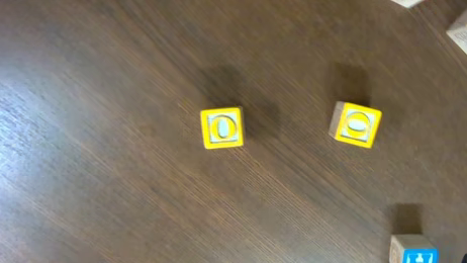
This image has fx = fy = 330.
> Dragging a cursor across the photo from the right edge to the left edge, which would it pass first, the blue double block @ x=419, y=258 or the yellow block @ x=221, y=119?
the blue double block
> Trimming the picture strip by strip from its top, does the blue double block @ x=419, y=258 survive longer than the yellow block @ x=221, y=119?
yes
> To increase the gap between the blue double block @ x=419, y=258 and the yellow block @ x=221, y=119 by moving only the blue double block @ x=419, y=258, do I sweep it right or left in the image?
right
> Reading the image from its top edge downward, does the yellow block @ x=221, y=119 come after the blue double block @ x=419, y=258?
no
